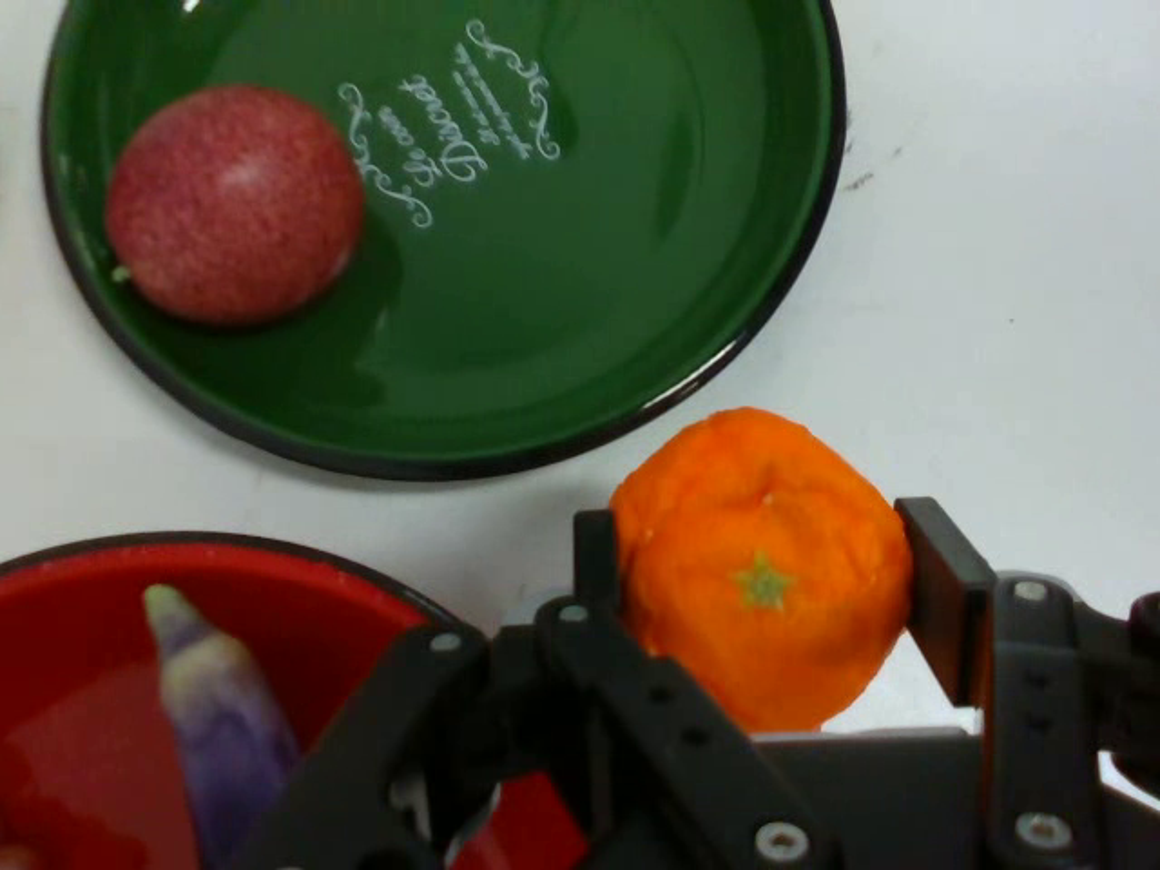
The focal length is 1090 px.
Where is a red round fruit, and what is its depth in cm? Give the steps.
Pixel: (232, 202)
Opposite edges: (125, 268), (344, 143)
Apparent size = √((344 − 125)² + (268 − 143)²) = 252 px
Physical size ≈ 6.4 cm
Depth = focal length × physical size ÷ apparent size = 1090 × 6.4 ÷ 252 = 27.7 cm
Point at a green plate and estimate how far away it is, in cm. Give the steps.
Pixel: (635, 272)
Opposite edges: (58, 241), (814, 241)
Apparent size = 814 − 58 = 756 px
Physical size ≈ 20.0 cm
Depth = focal length × physical size ÷ apparent size = 1090 × 20.0 ÷ 756 = 28.8 cm
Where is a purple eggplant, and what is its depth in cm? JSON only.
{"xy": [222, 725], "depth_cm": 25.3}
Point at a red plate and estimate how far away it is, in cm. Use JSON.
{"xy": [107, 597], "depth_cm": 26.9}
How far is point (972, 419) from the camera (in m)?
0.309
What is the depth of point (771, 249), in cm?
29.2
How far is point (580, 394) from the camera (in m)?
0.297
